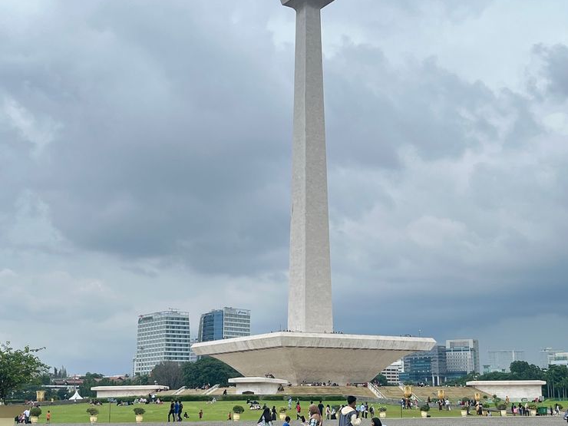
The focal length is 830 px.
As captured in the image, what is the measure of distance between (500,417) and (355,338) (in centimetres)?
2032

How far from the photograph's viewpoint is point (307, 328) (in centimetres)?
6092

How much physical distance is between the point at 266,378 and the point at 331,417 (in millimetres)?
18707

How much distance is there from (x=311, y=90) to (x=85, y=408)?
2804cm

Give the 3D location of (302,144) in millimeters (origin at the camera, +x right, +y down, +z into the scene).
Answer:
(1423, -5125, 62572)

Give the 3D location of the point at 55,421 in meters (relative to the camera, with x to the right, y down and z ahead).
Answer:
(-10.70, 9.80, 39.73)

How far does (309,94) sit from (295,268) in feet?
43.0

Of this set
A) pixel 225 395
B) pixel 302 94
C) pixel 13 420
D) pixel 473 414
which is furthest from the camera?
pixel 302 94

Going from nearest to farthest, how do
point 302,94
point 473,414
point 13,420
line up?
point 13,420 → point 473,414 → point 302,94

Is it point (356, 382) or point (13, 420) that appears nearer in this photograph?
point (13, 420)

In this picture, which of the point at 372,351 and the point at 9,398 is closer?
the point at 9,398

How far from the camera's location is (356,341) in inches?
2399

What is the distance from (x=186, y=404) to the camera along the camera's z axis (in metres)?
50.4

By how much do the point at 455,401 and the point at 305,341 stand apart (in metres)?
11.2

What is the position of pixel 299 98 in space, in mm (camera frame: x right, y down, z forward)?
(1216, -8741, 63773)

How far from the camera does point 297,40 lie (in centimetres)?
6510

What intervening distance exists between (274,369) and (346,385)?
556cm

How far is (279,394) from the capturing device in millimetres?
51730

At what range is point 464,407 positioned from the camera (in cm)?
4673

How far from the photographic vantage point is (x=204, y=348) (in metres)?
67.2

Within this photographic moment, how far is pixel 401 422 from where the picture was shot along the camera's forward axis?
34.9m

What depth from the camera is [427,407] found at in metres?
44.6
